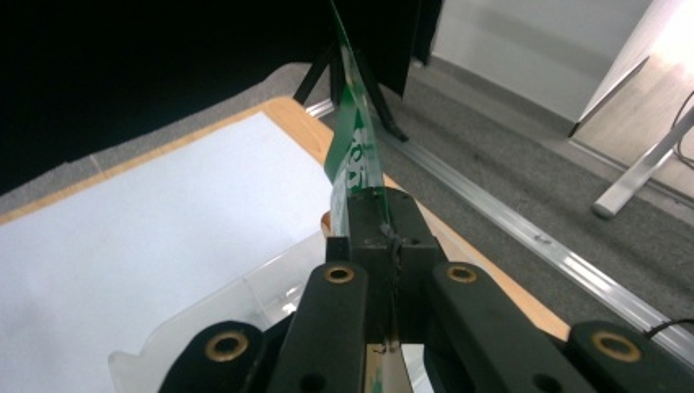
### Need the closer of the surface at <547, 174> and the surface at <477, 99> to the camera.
the surface at <547, 174>

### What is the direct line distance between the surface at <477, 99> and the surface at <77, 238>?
approximately 1.629 m

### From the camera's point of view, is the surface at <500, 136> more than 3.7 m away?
no

